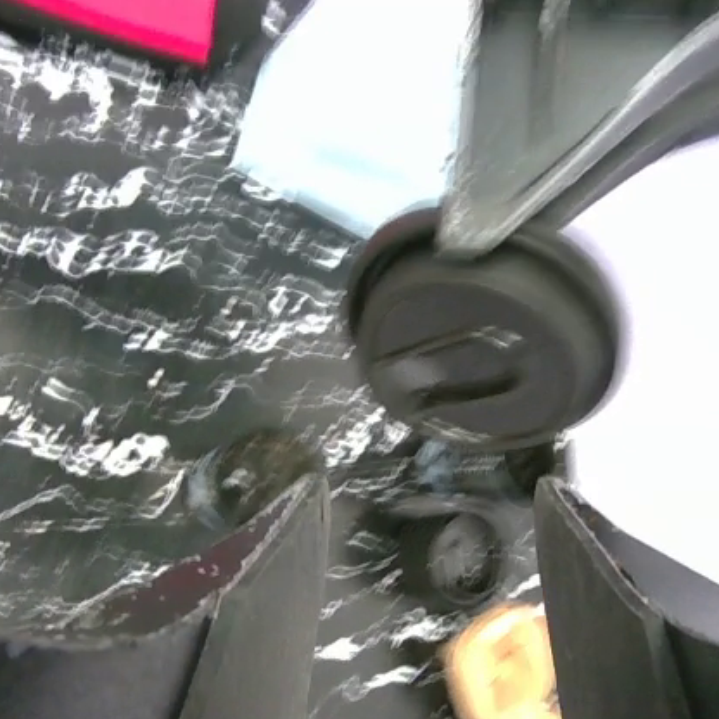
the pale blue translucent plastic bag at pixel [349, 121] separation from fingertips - 44.4cm
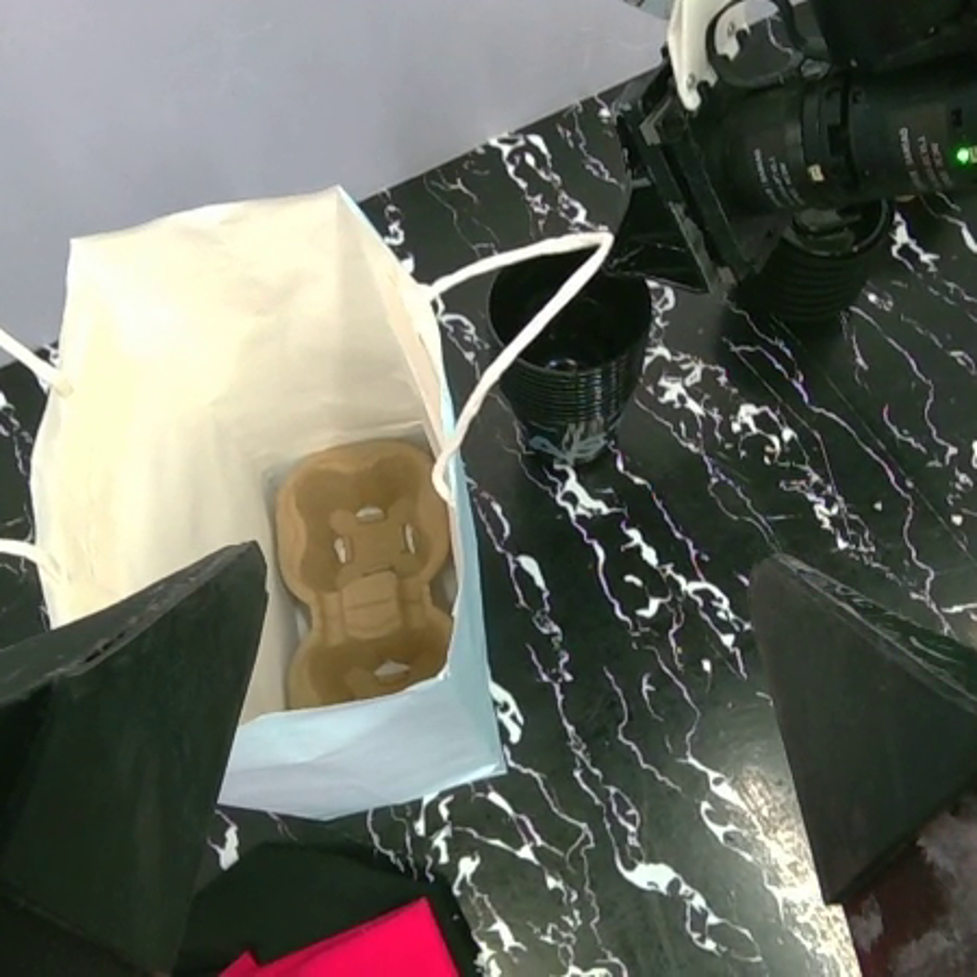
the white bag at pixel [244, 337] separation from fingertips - 30.5cm
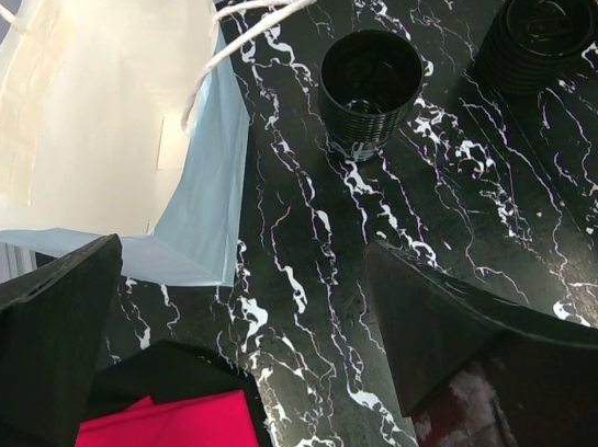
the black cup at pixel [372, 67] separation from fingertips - 33.3cm
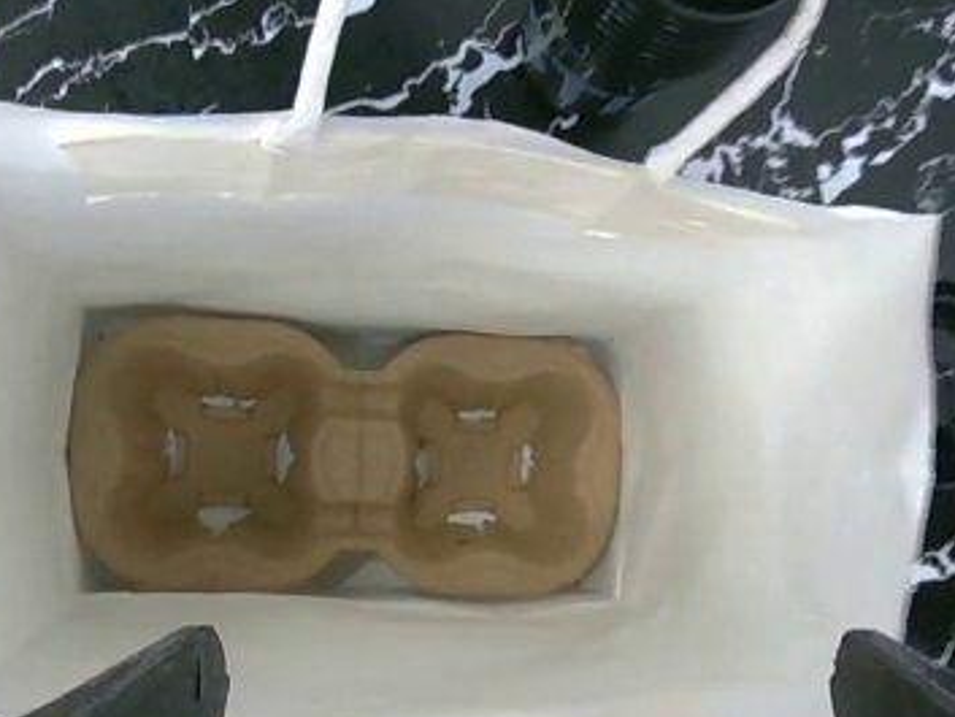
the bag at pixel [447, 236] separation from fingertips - 16.4cm
